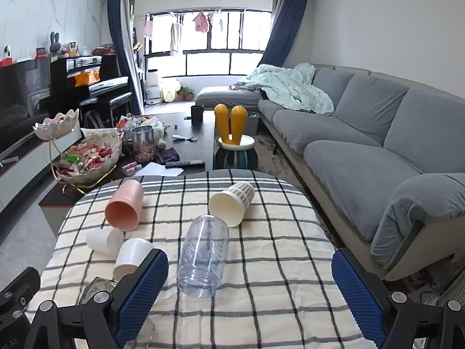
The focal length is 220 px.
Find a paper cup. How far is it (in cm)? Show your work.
Pixel: (229, 204)
Opposite edges: (215, 193), (247, 208)
Span in pixels = √((247 - 215)² + (208 - 193)²) = 35 px
True span ≈ 6.5 cm
Distance = focal length · true span / span in pixels = 220 · 6.5 / 35 = 40.9 cm
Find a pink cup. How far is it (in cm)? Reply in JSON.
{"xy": [123, 209], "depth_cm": 39.5}
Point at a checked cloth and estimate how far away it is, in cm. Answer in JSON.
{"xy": [277, 340], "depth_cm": 24.6}
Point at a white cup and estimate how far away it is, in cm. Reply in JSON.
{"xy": [107, 240], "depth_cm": 31.2}
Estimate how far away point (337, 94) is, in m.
1.887
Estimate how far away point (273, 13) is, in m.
2.751
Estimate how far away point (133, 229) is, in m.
0.397
